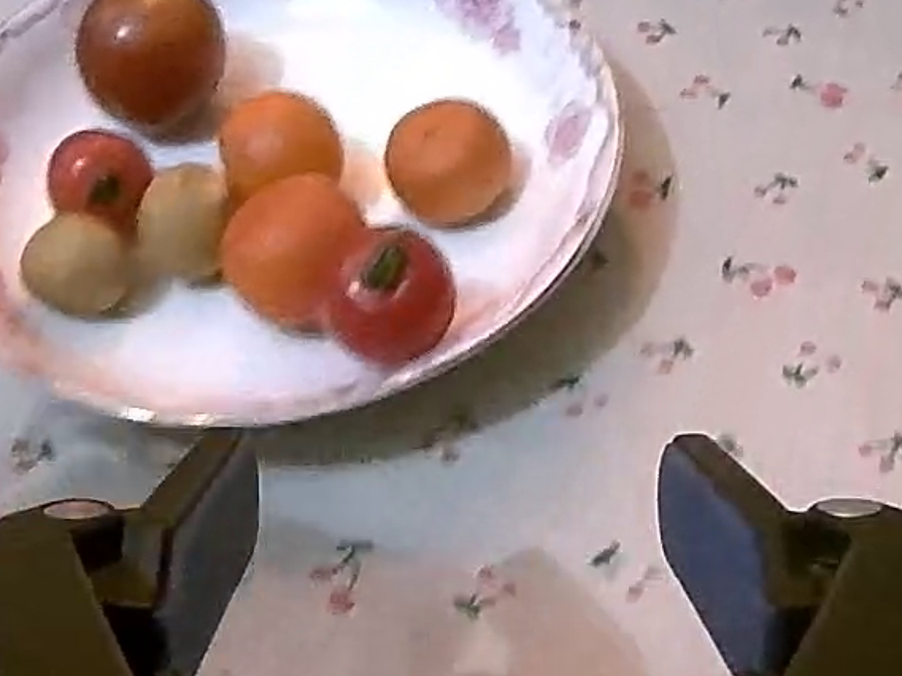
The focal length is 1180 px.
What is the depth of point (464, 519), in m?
0.24
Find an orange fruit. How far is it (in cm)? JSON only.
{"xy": [285, 246], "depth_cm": 25.7}
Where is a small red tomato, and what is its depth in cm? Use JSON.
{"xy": [391, 303], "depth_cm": 23.3}
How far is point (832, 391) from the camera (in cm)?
26.3
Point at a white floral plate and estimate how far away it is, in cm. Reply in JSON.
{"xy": [346, 10], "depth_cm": 34.7}
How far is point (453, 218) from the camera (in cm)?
28.8
